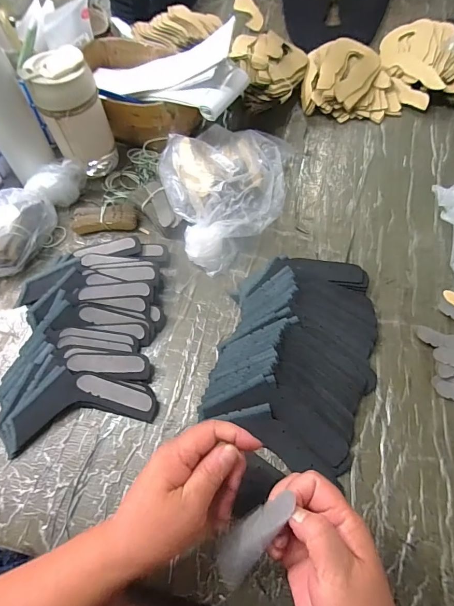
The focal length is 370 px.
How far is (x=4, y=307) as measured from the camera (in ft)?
1.541

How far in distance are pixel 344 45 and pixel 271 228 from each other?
0.367 metres

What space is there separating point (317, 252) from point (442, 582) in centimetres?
36.1

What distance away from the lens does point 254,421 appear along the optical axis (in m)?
0.382

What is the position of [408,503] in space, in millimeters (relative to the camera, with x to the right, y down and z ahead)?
(172, 190, 349)

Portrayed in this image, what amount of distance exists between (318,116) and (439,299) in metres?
0.363

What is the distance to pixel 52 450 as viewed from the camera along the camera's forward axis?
1.267 ft

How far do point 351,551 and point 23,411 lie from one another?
1.113 ft

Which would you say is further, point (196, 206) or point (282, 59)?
point (282, 59)

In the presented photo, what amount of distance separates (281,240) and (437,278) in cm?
20.2

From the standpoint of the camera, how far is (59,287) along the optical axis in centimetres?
44.8

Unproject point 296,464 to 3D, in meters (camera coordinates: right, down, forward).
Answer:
(0.070, 0.161, 0.366)

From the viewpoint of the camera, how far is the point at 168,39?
0.636m

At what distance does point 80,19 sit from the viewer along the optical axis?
558 millimetres

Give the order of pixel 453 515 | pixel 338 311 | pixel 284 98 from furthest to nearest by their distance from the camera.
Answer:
pixel 284 98 → pixel 338 311 → pixel 453 515

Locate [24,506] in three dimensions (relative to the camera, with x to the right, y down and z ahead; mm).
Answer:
(-199, 199, 360)

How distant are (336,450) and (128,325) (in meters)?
0.265

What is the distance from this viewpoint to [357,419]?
15.26 inches

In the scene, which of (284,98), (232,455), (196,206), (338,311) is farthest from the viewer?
(284,98)

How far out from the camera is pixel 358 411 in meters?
0.392

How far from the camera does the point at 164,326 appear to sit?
1.473 feet

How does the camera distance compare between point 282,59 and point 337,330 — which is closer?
point 337,330
